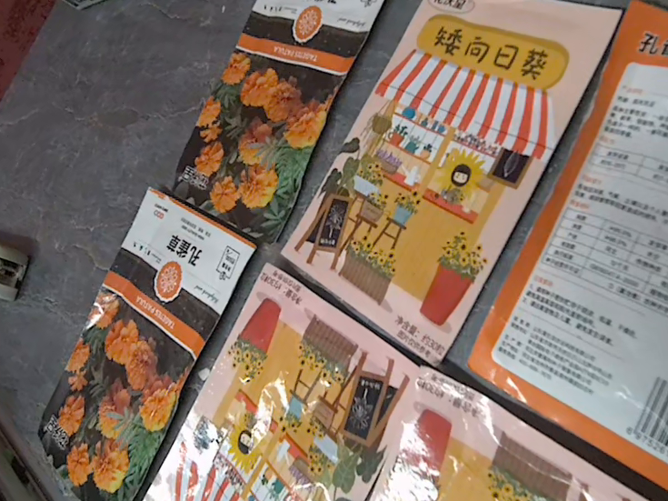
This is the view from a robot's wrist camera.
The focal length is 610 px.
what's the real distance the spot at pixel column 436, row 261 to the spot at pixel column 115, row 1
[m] 0.407 meters
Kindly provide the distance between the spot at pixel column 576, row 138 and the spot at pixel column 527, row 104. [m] 0.031 meters
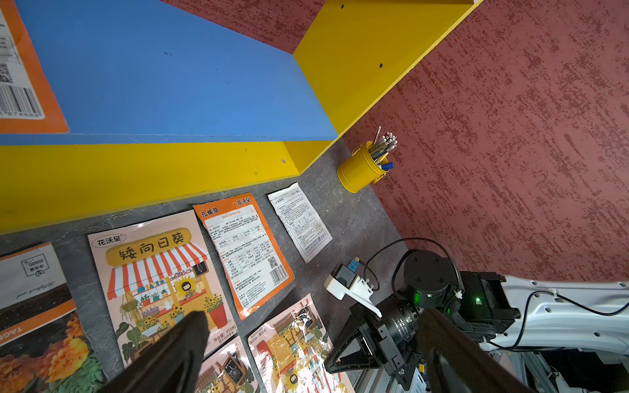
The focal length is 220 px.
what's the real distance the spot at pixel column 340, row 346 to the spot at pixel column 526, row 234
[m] 0.596 meters
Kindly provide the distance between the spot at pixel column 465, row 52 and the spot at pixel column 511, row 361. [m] 0.995 meters
